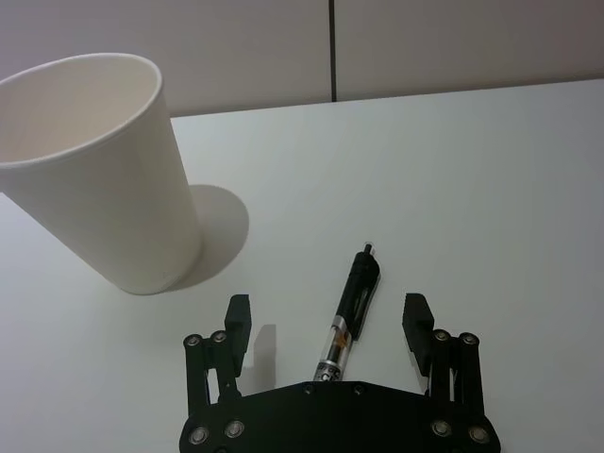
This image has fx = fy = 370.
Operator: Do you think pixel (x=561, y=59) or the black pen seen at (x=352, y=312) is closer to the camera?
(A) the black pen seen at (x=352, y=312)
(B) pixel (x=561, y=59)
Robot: A
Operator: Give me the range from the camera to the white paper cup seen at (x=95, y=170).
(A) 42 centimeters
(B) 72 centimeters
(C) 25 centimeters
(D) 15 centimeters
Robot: D
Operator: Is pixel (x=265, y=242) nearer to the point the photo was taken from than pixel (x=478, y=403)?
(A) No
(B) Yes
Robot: A
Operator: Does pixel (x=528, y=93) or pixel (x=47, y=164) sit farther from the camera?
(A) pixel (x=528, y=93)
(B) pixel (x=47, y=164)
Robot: A
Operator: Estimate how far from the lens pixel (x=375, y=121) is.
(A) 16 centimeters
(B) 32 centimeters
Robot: B
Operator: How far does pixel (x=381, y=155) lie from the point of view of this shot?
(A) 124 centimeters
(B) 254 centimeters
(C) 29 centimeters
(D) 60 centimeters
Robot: C
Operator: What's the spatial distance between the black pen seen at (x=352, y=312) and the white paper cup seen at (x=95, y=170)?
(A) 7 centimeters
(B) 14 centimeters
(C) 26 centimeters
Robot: B
